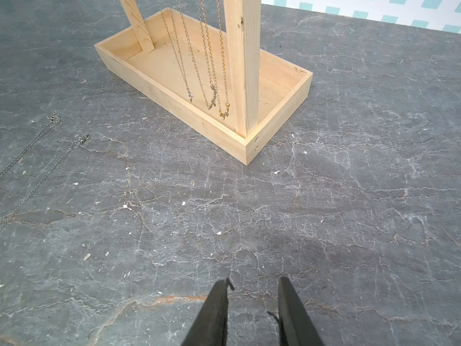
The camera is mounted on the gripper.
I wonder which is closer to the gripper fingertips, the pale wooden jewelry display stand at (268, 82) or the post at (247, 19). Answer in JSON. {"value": "post"}
